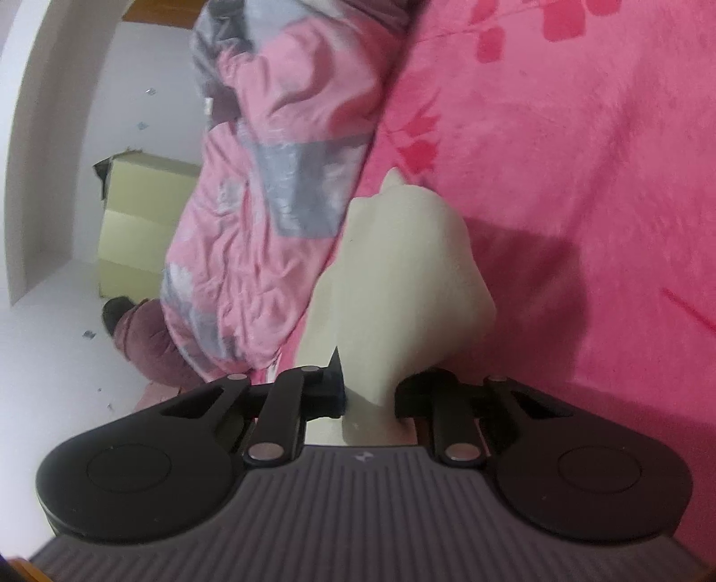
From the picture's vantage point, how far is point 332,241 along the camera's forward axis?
476 mm

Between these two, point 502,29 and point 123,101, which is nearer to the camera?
point 502,29

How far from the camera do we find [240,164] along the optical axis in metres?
0.699

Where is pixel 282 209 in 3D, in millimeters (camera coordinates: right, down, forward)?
(-121, -101, 486)

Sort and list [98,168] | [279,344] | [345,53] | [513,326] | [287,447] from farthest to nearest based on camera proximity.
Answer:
[98,168] > [279,344] > [345,53] > [513,326] > [287,447]

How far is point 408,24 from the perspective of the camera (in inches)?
15.25

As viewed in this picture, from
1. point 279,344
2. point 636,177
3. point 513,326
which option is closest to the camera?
point 636,177

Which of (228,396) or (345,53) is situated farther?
(345,53)

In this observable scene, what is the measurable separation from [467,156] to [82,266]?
3230 millimetres

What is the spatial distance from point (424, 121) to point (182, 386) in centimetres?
148.2

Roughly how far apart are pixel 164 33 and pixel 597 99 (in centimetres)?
274.0

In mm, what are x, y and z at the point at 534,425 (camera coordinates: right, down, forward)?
(37, 32, 61)

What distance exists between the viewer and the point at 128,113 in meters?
1.840

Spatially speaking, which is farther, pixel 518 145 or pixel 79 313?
pixel 79 313

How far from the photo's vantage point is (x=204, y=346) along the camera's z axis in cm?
94.6

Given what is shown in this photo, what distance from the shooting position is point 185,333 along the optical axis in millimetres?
977

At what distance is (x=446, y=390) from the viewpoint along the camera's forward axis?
0.083 metres

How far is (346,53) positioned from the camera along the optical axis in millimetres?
372

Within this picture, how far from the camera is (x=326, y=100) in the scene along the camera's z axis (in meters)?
0.397

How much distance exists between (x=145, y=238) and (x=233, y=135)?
1713mm

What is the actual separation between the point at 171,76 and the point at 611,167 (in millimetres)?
2686

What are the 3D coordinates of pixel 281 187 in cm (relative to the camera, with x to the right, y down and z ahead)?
(-12.2, -13.3, 47.6)

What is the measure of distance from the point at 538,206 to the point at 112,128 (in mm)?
2863
